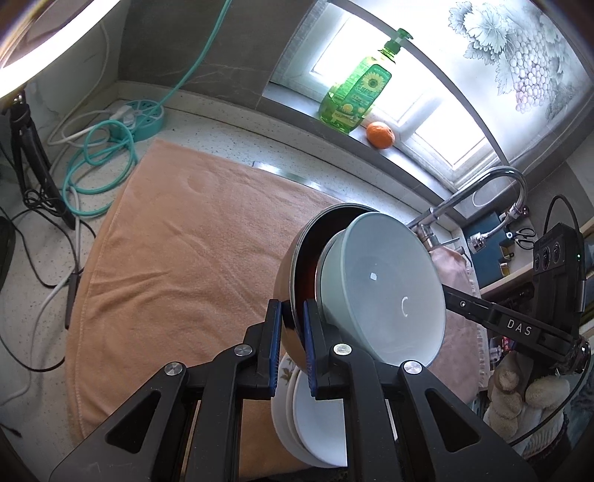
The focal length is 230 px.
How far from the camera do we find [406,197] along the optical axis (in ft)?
1.960

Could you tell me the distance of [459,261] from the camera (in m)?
0.560

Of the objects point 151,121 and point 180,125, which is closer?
point 151,121

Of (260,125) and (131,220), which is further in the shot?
(260,125)

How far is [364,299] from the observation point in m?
0.135

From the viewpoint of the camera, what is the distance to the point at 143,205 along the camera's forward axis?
0.778 feet

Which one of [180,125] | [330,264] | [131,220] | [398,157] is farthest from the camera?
[398,157]

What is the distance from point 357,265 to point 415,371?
0.082 metres

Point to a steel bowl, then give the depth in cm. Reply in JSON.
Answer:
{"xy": [293, 260], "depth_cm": 12.3}

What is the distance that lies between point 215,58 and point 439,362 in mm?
745

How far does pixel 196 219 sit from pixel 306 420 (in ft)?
0.863

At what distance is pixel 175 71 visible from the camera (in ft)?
1.048

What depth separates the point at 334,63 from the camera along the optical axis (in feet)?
1.382

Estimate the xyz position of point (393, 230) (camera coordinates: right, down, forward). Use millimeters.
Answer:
(71, -11, 150)

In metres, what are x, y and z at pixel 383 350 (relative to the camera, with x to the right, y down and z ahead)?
(0.055, 0.063, 0.120)

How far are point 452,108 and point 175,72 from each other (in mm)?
758

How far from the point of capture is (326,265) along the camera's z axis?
119mm

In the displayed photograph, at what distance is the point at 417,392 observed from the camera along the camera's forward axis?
2.04 inches

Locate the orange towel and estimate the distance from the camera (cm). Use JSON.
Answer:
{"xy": [178, 267], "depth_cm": 23.0}

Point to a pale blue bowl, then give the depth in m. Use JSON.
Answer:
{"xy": [386, 289], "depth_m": 0.146}
